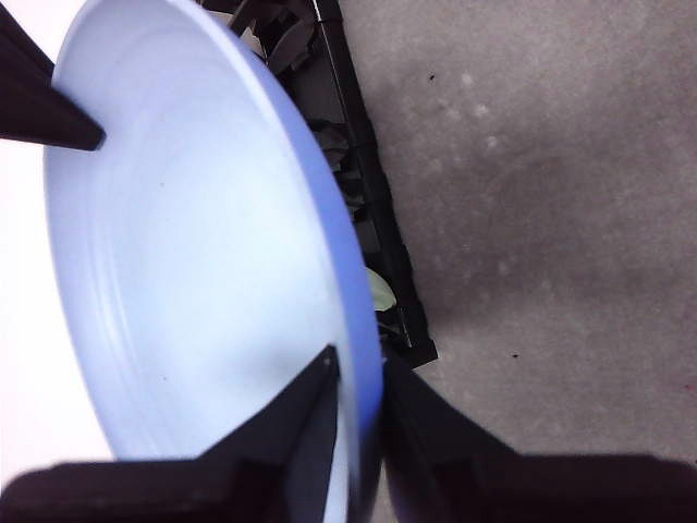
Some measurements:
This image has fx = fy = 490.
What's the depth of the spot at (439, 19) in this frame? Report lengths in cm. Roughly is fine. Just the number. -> 36
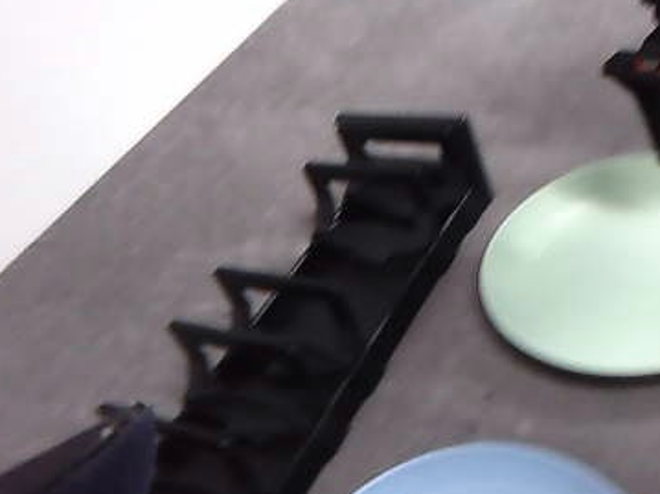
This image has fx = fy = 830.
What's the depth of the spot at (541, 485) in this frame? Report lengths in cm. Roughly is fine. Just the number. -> 43
